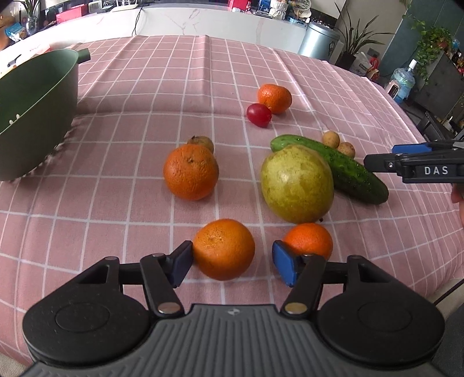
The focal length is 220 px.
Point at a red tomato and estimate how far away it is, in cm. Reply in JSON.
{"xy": [258, 114], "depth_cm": 25.0}
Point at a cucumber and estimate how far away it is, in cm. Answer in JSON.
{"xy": [351, 178], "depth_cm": 20.6}
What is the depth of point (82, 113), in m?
0.22
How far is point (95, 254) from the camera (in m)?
0.15
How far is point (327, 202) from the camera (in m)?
0.16
